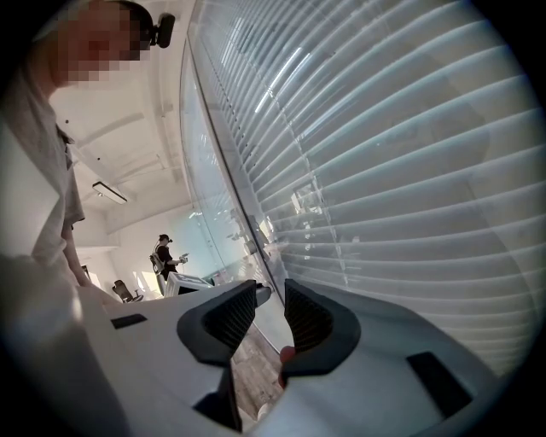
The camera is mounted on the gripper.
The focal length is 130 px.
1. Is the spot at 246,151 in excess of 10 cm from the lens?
Yep.
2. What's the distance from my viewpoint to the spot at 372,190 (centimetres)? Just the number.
9.3
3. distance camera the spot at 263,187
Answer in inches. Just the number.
9.0
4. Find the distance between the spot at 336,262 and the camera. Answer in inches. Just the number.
5.9
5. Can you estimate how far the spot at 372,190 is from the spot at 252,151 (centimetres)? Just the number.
19.8
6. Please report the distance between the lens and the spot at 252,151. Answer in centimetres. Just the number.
21.8
